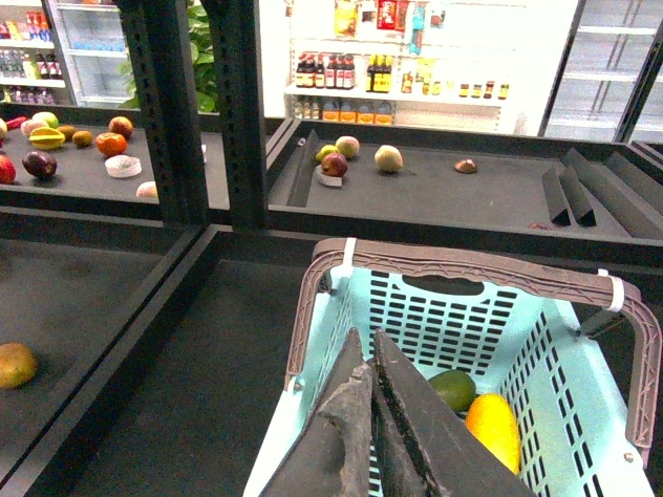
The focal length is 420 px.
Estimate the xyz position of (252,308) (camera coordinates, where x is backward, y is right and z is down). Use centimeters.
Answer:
(-76.7, -14.5, 11.1)

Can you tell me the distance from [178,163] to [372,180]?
2.083ft

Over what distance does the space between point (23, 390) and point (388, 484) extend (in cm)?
70.7

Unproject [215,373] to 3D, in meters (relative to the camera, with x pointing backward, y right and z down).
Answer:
(-0.635, -0.177, 0.191)

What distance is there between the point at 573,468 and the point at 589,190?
1.140 m

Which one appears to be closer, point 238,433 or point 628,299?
point 628,299

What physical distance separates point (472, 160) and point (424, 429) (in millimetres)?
1543

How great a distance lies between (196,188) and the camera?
0.876 metres

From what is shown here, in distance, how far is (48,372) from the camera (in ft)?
2.032

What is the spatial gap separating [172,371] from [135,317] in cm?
10.7

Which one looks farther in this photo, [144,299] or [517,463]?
[144,299]

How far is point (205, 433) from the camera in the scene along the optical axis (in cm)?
55.0

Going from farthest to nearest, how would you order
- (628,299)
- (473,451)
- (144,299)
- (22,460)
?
(144,299)
(22,460)
(628,299)
(473,451)

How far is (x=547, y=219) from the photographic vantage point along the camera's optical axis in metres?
1.102

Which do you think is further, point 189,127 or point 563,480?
point 189,127

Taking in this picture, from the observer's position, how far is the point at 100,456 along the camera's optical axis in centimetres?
51.4

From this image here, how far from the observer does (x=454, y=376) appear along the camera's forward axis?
1.823 ft

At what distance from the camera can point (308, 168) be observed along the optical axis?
1.333 meters

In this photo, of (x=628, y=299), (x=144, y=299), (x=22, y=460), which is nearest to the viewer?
(x=628, y=299)

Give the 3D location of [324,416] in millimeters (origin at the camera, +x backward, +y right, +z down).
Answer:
(-70, -1, 29)

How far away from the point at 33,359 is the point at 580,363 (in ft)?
2.339

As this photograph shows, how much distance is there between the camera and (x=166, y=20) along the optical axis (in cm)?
71.3

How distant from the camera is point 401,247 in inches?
14.42
